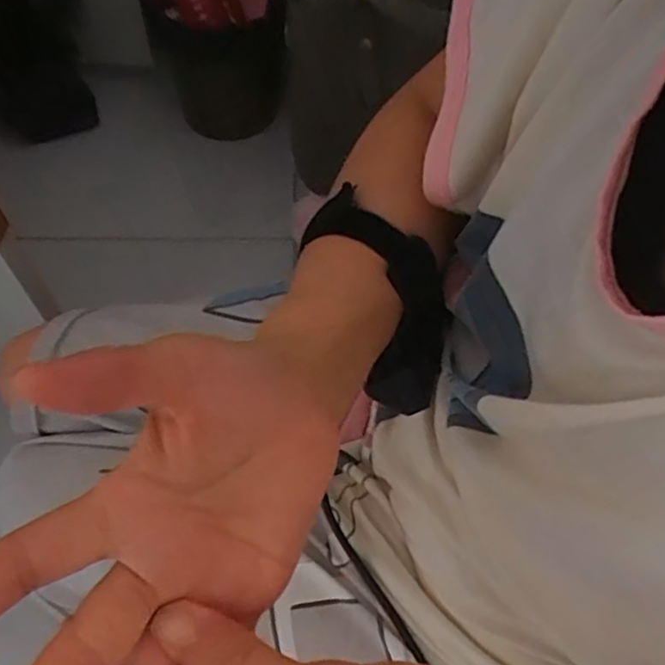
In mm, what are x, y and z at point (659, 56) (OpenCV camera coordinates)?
(105, -89, 215)

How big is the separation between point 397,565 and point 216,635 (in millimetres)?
190

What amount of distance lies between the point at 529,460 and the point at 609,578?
0.170ft

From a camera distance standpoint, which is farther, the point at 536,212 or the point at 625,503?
the point at 536,212

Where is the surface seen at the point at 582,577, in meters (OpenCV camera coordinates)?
(0.100, 0.098, 0.256)

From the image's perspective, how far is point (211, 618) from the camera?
0.208 m

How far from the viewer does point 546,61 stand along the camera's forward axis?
0.864 feet

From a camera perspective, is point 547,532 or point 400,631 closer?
point 547,532

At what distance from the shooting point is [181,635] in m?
0.201

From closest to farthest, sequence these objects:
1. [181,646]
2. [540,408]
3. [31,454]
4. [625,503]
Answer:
[181,646] → [625,503] → [540,408] → [31,454]

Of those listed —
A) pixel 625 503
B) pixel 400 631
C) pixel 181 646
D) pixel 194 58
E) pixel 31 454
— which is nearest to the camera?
pixel 181 646

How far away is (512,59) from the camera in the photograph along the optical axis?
10.89 inches

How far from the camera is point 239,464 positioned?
0.733 ft

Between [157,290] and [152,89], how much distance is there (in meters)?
0.391

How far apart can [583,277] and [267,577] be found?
0.156 metres

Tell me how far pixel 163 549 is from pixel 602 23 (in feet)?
0.774

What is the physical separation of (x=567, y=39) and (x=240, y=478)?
0.205 meters

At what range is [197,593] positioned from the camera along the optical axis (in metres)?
0.209

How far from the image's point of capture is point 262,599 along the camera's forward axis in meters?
0.226

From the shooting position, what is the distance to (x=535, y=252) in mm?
266

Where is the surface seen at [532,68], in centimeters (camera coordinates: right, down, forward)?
(8.2, -10.8, 27.1)

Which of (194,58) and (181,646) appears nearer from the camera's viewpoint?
(181,646)

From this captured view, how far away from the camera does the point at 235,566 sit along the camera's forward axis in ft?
0.717
